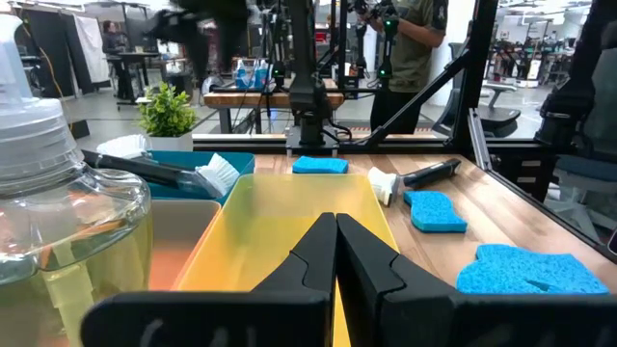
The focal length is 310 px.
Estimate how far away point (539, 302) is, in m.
0.04
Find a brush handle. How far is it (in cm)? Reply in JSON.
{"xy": [442, 170], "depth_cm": 64.7}
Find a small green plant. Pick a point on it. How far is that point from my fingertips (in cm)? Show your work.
Where the fingertips would meet: pixel (339, 230), depth ≈ 11.0 cm
Small green plant: pixel (168, 120), depth ≈ 69.8 cm
Ahead = object depth - fingertip depth = 69.8 - 11.0 = 58.8 cm
Right of the fingertips ≈ -33.1 cm
Down from the fingertips ≈ -14.3 cm
Straight-line distance = √(ahead² + right² + down²) = √(58.8² + (-33.1)² + (-14.3)²) = 69.0 cm
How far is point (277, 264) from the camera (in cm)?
39.1
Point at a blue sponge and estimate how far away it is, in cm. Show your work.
Location: (511, 270)
Opposite edges: (463, 269), (587, 269)
Span in pixels = 587 - 463 = 124 px
Actual span ≈ 14.9 cm
Depth = focal length · actual span / span in pixels = 310 · 14.9 / 124 = 37.2 cm
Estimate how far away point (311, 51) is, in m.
0.66
